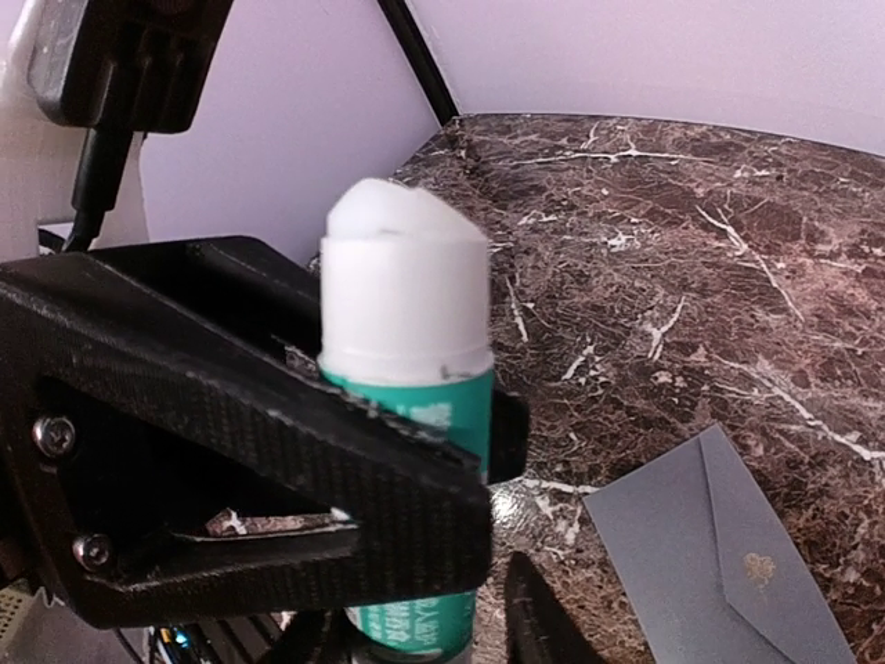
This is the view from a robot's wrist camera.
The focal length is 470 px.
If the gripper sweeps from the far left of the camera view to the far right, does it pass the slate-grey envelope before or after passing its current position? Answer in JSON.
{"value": "after"}
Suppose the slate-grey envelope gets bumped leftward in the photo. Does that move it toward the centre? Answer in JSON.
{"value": "yes"}
